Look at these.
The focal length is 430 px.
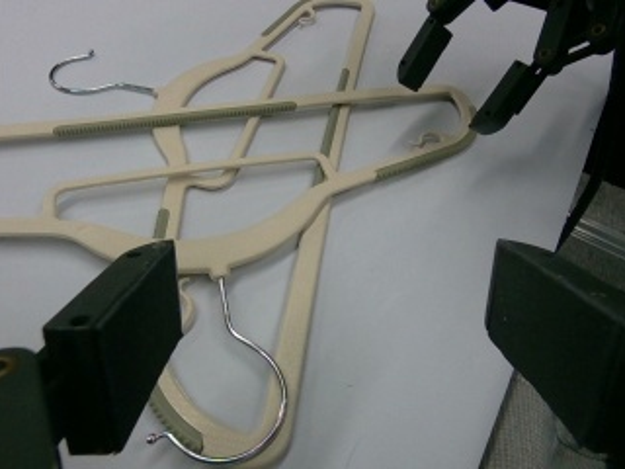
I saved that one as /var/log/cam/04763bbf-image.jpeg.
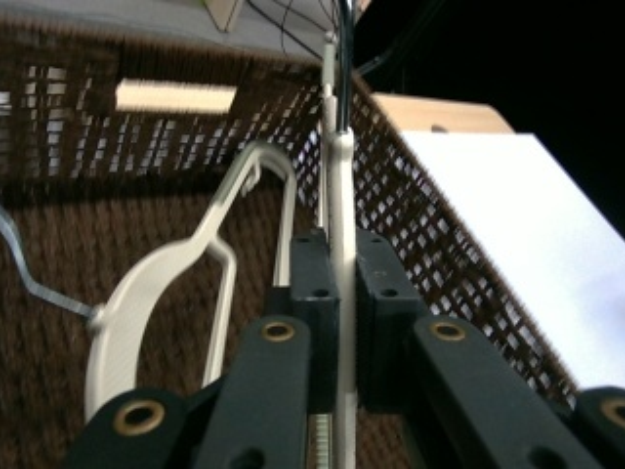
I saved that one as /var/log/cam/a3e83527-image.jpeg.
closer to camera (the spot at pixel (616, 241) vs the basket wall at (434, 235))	the basket wall at (434, 235)
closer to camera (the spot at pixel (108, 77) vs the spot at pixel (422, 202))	the spot at pixel (108, 77)
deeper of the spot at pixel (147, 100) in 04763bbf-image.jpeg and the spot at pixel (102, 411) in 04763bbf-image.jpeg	the spot at pixel (147, 100) in 04763bbf-image.jpeg
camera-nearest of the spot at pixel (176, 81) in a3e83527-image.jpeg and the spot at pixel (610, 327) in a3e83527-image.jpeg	the spot at pixel (176, 81) in a3e83527-image.jpeg
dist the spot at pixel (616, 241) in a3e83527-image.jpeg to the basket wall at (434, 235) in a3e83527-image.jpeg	23 in
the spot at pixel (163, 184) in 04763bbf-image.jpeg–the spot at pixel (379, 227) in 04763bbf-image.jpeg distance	5 in
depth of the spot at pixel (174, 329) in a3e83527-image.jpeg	10 in
